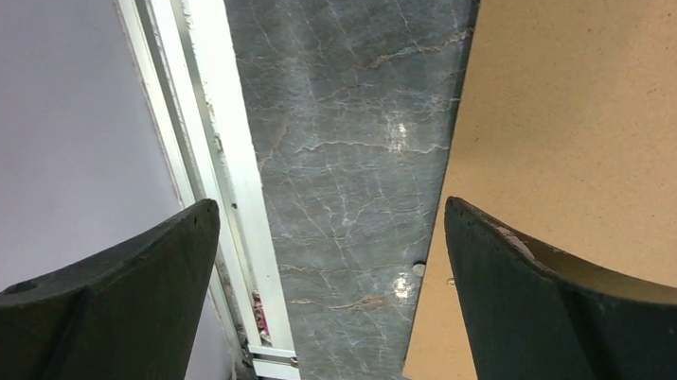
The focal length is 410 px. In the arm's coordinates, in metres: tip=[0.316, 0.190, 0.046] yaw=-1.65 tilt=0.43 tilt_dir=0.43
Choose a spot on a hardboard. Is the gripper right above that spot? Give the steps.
Hardboard: at (589, 155)
Going straight down, the gripper lands at: (348, 156)
Error right in the image ≈ 0.095 m
Error up in the image ≈ 0.011 m
Image right, in the arm's axes = (cos(yaw), sin(yaw)) = (cos(-1.65), sin(-1.65)) = (-0.079, -0.997)
Image up, in the arm's axes = (-sin(yaw), cos(yaw)) = (0.997, -0.079)
Move = error right × image right + error up × image up = 0.095 × (-0.079, -0.997) + 0.011 × (0.997, -0.079) = (0.003, -0.096) m
Goal = tip + move = (0.316, 0.190) + (0.003, -0.096) = (0.319, 0.094) m
Distance to move = √(0.003² + (-0.096)²) = 0.096 m
Lined up (within 0.02 m)? 0.096 ≥ 0.02, so no
